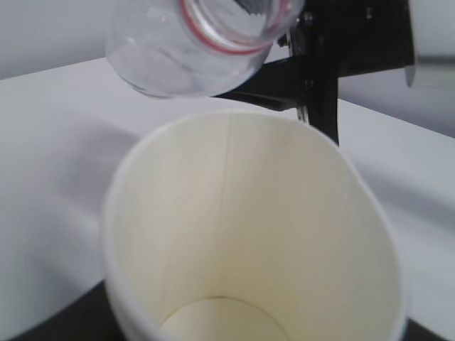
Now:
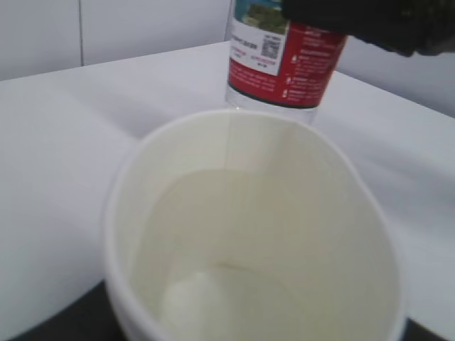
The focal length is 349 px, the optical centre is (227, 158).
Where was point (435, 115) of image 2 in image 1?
[356, 108]
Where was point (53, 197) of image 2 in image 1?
out of view
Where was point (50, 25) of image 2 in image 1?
out of view
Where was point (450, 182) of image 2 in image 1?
[368, 170]
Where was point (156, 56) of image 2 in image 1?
[73, 67]
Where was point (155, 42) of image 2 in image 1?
[71, 52]
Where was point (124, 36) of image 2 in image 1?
[33, 48]
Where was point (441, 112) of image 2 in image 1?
[361, 104]
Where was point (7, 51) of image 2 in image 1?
out of view
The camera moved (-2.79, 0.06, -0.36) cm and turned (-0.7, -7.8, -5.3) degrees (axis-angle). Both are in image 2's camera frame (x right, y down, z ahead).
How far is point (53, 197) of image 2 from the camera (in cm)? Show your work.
Same point in image 1: out of view, so can't triangulate
Estimated depth ≈ 23.9 cm
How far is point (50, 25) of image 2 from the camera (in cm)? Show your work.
Same point in image 1: out of view, so can't triangulate
Estimated depth ≈ 37.7 cm
